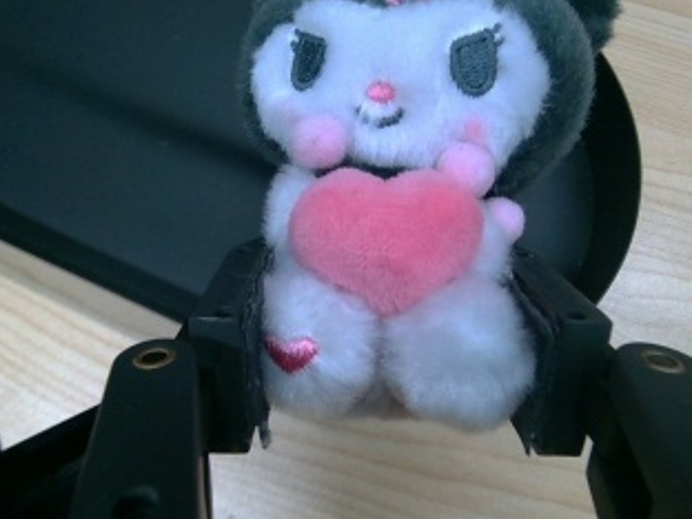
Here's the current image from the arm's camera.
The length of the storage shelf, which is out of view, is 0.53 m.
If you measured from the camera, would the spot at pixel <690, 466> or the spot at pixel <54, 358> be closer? The spot at pixel <690, 466>
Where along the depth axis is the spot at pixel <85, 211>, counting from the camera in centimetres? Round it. 18cm
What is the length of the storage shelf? The storage shelf is 0.53 m long.
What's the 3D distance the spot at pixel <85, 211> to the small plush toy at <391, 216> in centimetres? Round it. 16cm
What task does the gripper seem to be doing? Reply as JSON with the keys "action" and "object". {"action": "gripping", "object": "plush toy"}
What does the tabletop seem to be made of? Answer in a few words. Light wood or wood-look laminate.
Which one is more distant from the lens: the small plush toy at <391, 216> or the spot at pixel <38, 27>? The spot at pixel <38, 27>
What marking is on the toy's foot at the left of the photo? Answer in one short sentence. It has a small pink embroidered heart on it.
